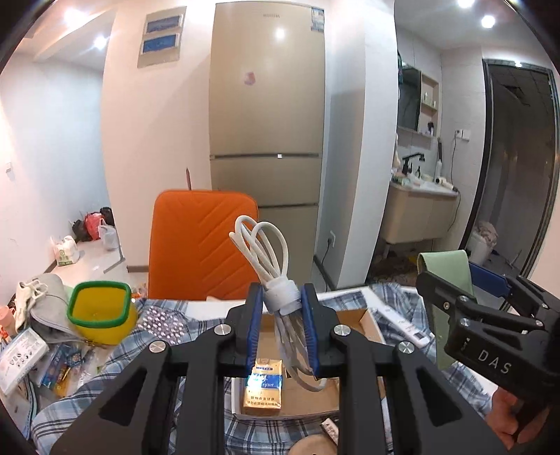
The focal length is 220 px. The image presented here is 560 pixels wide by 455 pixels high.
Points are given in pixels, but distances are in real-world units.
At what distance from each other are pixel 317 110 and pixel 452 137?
1.545 meters

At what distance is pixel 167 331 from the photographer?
0.322 meters

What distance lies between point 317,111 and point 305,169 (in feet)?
0.930

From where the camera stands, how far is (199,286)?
2.041ft

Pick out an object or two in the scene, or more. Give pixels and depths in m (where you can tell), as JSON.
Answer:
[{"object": "white coiled cable", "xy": [271, 277]}, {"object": "gold packet", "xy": [263, 390], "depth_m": 0.245}]

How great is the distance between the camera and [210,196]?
56.2 centimetres

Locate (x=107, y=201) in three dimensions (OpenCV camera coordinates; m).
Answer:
(-2.515, -0.474, 2.385)

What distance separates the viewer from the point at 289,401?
0.798 feet

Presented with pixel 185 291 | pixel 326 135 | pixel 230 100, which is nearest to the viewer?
pixel 185 291

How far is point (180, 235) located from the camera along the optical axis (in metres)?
0.585

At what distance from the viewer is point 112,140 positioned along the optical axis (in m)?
1.082

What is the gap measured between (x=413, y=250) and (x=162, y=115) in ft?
8.544

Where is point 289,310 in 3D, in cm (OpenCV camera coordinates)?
(0.6, 4.1, 10.9)

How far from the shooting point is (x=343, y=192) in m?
1.285

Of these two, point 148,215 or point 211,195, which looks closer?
point 211,195

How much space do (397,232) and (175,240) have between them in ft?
4.401

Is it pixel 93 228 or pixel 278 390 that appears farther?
pixel 93 228

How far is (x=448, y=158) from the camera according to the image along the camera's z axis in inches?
56.99
